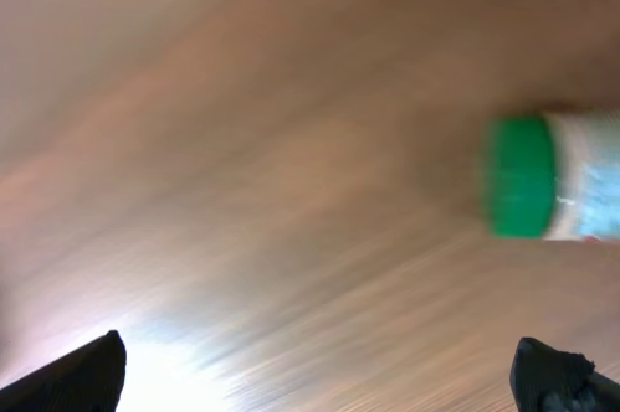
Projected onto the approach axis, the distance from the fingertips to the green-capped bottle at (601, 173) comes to 4 in.
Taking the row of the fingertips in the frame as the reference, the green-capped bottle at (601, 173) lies above it.
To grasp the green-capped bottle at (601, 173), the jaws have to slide right.
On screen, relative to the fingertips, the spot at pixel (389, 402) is lower.
